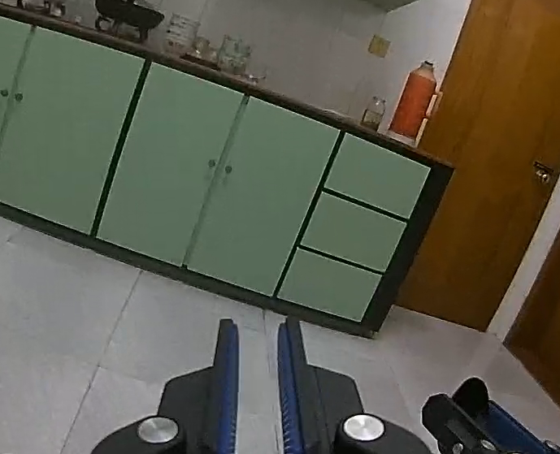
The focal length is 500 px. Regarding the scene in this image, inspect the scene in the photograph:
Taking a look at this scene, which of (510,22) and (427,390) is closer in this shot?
(427,390)

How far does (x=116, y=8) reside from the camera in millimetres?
1744

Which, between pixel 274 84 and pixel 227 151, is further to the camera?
pixel 274 84

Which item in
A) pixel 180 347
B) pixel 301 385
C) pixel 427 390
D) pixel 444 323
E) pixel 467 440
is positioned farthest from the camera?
pixel 444 323

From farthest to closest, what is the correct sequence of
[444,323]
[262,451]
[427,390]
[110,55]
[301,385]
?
[444,323] > [427,390] > [110,55] > [262,451] > [301,385]

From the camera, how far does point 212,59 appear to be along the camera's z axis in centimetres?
180.1

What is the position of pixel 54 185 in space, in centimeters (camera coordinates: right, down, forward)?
(-84.7, -15.0, 173.4)

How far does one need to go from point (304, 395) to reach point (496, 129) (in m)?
2.601

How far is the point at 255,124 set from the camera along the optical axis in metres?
1.730

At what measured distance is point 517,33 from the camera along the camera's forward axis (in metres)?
2.239

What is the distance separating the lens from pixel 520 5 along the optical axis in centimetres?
219.3

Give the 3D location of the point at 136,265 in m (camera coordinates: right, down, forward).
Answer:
(-0.547, 0.153, 1.859)

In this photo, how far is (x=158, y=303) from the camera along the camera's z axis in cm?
166.9

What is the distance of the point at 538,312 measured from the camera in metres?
2.560

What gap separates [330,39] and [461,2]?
710 millimetres

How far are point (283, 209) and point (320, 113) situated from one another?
37.5 cm

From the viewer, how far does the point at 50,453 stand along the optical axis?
868 millimetres

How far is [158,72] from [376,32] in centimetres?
110.0

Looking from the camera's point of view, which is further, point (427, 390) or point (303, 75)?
point (303, 75)

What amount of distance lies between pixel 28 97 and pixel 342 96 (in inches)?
54.51

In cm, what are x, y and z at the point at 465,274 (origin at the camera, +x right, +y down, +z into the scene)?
(102.3, 26.6, 261.6)

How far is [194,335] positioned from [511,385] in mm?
1518

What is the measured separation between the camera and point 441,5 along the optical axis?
217.1cm
